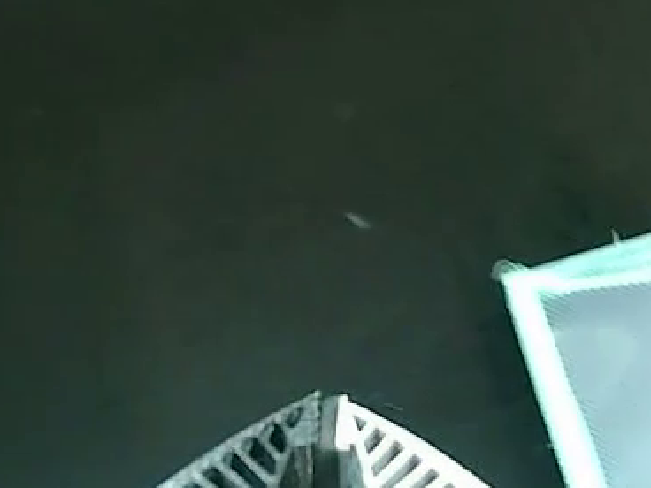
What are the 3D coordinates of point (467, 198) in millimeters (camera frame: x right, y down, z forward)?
(58, -19, 326)

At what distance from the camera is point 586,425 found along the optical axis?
0.281m

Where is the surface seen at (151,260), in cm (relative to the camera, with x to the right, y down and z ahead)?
(-7.6, 0.8, 36.0)

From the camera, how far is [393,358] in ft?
1.023

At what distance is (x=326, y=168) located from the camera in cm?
35.0

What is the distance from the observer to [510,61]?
1.125ft

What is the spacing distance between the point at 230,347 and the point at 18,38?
0.720 feet

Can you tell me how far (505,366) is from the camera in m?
0.299

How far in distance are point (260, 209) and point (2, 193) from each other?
13.6 cm

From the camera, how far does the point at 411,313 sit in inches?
12.45

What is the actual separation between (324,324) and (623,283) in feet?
0.390

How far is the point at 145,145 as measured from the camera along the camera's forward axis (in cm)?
38.6

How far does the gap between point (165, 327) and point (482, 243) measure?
0.138 m

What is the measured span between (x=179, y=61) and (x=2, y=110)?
9.7cm

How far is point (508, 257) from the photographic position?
0.314 metres

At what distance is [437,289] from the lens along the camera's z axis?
317 millimetres

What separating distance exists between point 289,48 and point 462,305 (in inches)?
5.96

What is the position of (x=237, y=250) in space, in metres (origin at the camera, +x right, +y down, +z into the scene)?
(-0.037, 0.003, 0.348)
